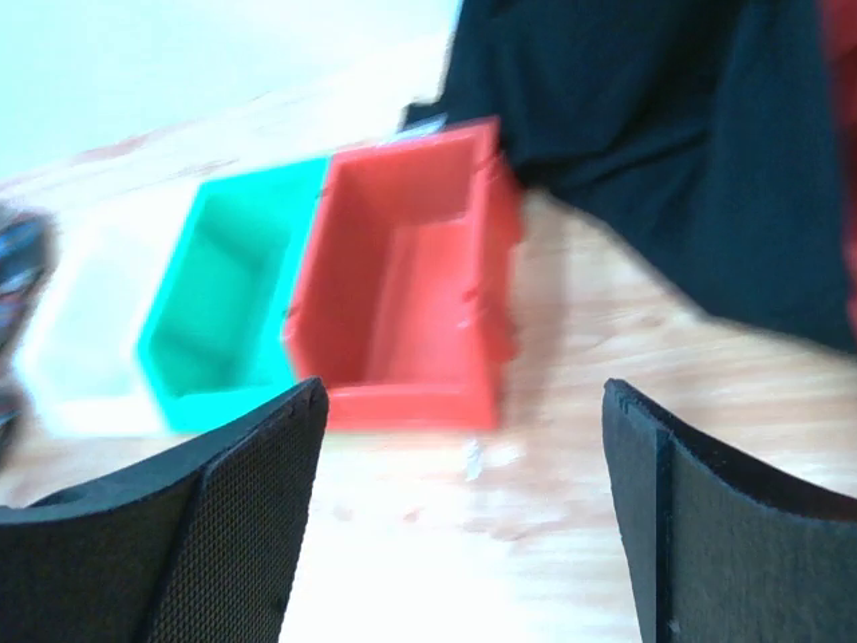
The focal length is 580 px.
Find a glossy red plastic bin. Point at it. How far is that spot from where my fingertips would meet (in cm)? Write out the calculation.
Where the fingertips would meet: at (465, 394), depth ≈ 14.9 cm
Glossy red plastic bin: at (397, 322), depth ≈ 40.7 cm
Ahead = object depth − fingertip depth = 40.7 − 14.9 = 25.8 cm
Right of the fingertips ≈ -5.9 cm
Down from the fingertips ≈ -1.7 cm
Distance = √(ahead² + right² + down²) = √(25.8² + (-5.9)² + (-1.7)²) = 26.5 cm
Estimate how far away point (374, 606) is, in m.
0.324
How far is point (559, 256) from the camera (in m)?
0.387
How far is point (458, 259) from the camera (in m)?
0.414
